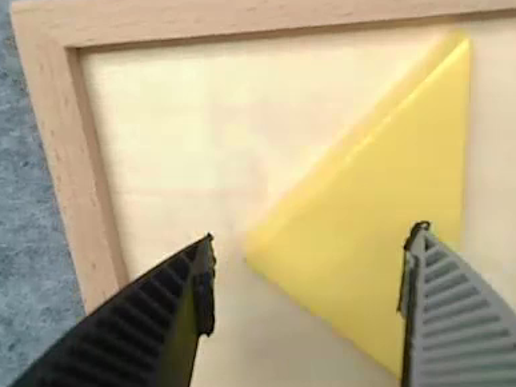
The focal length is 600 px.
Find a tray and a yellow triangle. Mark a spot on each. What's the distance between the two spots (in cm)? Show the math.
Tray: at (48, 142), depth: about 13.1 cm
Yellow triangle: at (380, 208), depth: about 13.2 cm
Offset across the image: about 7.4 cm
Depth offset = 13.2 - 13.1 = 0.1 cm
Total distance = sqrt(offset across the image^2 + depth offset^2) = sqrt(7.4^2 + 0.1^2) = 7.4 cm
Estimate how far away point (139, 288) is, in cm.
11.0
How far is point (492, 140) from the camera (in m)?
0.13
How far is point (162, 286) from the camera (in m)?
0.11
